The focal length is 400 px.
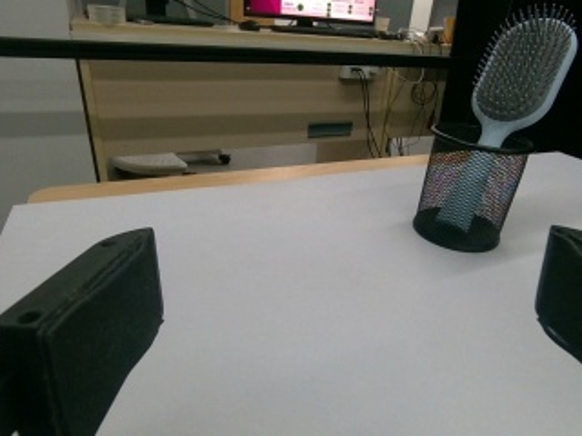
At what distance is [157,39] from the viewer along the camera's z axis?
1209mm

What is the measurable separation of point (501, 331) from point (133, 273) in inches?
10.16

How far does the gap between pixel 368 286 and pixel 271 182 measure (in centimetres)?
21.3

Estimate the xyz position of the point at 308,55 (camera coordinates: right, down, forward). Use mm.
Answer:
(51, -478, 1158)

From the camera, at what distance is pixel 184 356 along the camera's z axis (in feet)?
0.753

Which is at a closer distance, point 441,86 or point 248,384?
point 248,384

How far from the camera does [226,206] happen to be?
40.8 cm

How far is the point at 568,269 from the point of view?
8.0 cm

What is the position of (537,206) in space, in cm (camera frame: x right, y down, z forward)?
(29.3, -1.4, 45.6)

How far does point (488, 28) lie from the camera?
1.277m

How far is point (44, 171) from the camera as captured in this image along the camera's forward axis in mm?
1268

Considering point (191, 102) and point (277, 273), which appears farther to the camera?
point (191, 102)

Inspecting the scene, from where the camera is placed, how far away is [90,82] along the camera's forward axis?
1.234 metres

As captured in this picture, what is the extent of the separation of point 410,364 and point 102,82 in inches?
51.84

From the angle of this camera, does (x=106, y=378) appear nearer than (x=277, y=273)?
Yes

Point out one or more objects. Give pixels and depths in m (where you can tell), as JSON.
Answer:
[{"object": "light blue hairbrush", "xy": [524, 69], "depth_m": 0.347}, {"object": "black mesh cup", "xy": [470, 189]}]

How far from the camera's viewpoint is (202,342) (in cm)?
24.0

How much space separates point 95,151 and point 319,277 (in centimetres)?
123.8
